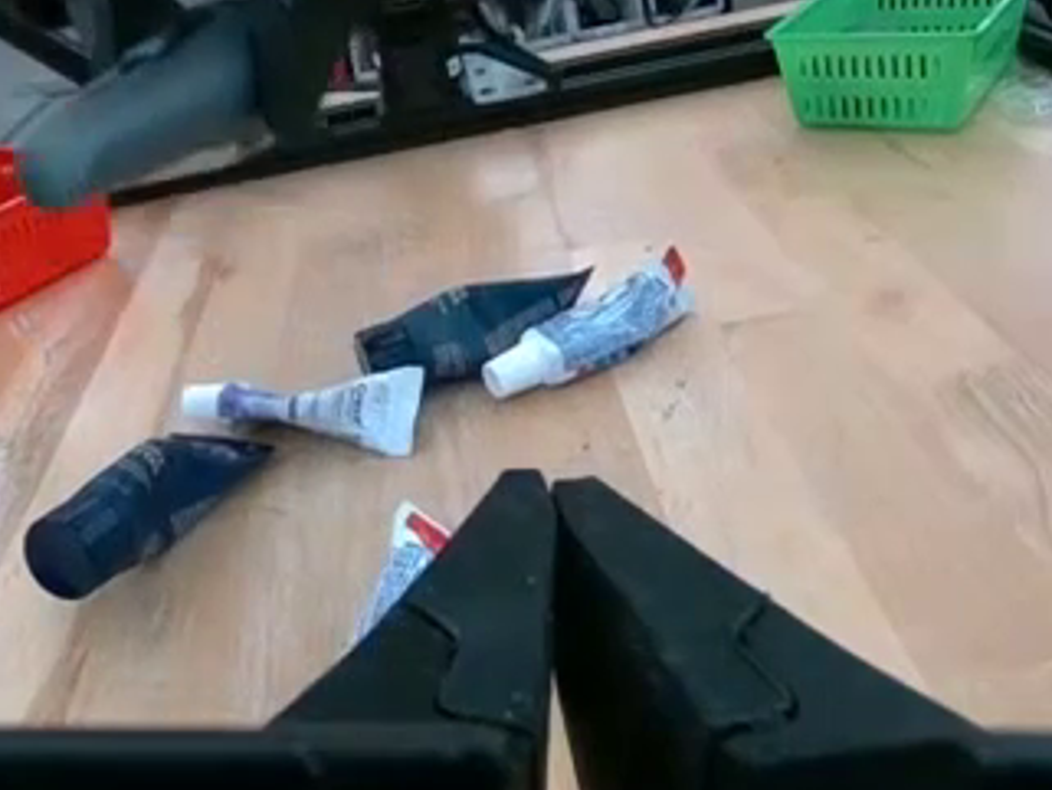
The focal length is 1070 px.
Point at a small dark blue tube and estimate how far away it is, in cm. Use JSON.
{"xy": [165, 483], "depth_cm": 36.4}
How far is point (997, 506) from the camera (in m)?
0.311
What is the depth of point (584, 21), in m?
2.358
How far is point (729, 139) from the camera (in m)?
0.619
